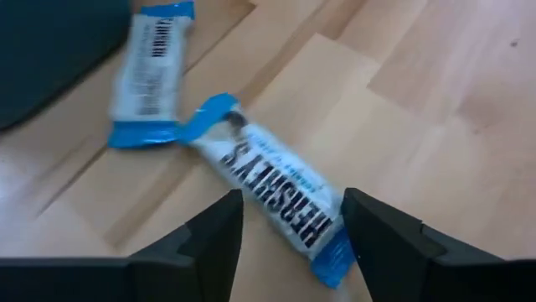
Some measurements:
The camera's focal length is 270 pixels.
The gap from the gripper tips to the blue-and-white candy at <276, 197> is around 0.8 cm.
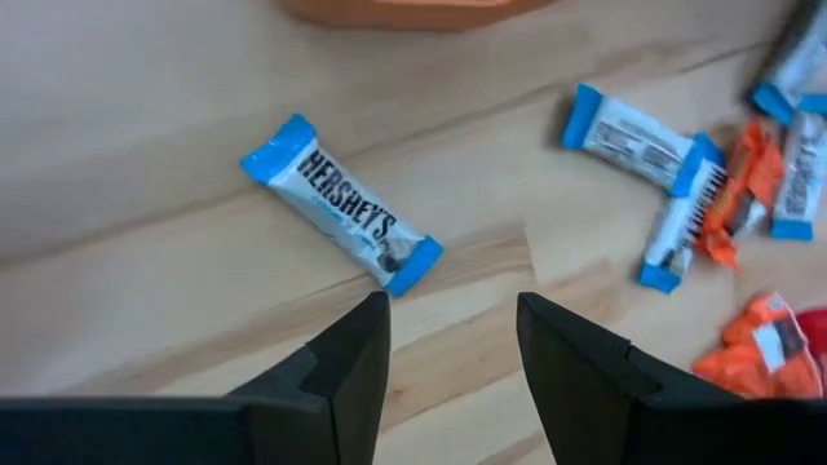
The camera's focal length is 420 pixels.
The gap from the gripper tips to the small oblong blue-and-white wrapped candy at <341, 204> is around 9.4 cm.
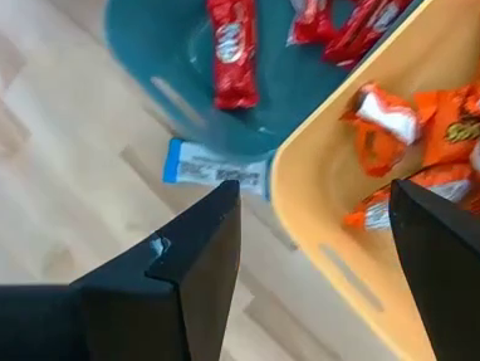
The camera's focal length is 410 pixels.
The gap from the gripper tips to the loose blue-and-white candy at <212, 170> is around 19.3 cm.
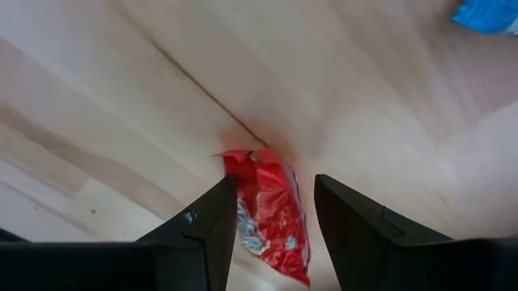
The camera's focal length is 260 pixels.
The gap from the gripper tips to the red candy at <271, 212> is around 1.1 cm.
